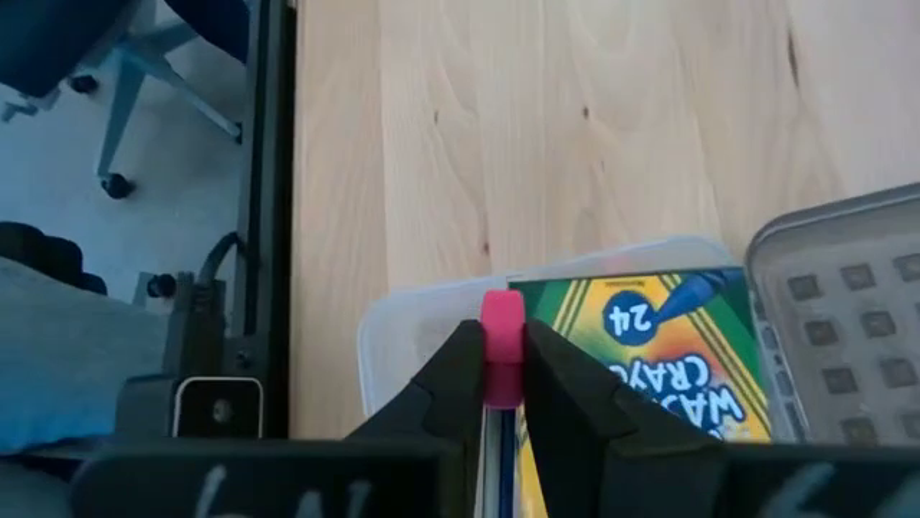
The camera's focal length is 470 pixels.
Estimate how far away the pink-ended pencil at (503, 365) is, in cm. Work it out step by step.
Physical span ≈ 2.6 cm
Edge pixels: (503, 289), (503, 409)
Apparent span = 409 − 289 = 120 px
Depth = focal length × physical span ÷ apparent span = 470 × 2.6 ÷ 120 = 10.2 cm
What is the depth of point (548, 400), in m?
0.083
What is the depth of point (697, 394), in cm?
13.1
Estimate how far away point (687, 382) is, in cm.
13.2
